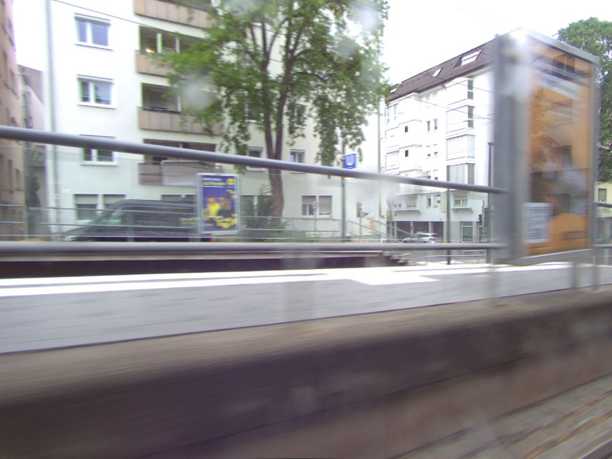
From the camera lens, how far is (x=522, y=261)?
3205 mm

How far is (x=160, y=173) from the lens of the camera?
65.0 feet

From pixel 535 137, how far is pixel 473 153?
1498 inches

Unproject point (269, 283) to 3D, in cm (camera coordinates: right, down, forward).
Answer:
(-35, 48, 348)

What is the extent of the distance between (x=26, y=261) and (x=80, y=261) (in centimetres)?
109

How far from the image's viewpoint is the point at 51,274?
8917mm

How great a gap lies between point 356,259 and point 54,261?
29.9 ft

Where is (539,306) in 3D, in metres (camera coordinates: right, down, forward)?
(1.84, 0.59, 3.00)

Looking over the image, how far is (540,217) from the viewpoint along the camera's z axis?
330cm

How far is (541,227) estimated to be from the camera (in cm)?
334

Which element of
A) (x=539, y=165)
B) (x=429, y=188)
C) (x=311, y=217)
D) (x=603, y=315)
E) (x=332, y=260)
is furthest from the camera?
(x=429, y=188)

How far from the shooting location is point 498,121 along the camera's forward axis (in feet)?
10.2

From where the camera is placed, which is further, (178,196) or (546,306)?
(178,196)

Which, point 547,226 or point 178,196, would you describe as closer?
point 547,226

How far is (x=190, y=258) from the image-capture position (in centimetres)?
1055

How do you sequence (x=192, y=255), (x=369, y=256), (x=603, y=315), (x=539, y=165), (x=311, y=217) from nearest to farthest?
(x=539, y=165), (x=603, y=315), (x=192, y=255), (x=369, y=256), (x=311, y=217)

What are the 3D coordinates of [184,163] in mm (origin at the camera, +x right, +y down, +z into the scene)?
(-6770, -3519, 20900)

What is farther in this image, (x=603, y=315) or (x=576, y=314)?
(x=603, y=315)

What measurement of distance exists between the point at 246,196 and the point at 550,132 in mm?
19979

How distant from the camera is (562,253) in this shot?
3.53 meters

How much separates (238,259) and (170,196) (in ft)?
35.5

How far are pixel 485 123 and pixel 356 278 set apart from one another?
5.84 feet

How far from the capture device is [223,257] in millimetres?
11049
